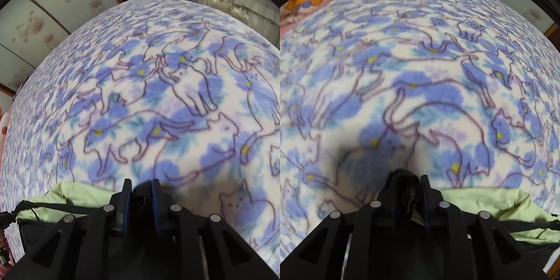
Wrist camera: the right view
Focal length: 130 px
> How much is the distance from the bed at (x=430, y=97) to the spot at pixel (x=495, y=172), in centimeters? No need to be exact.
Estimated: 12 cm.
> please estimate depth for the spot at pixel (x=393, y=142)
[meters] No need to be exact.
Around 0.14 m.
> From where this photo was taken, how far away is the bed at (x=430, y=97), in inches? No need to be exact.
That's 6 in.
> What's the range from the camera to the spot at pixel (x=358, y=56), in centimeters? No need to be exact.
Approximately 15 cm.
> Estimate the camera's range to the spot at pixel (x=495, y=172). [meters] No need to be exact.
0.15 m from the camera.
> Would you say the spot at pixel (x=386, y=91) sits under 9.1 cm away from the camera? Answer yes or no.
no
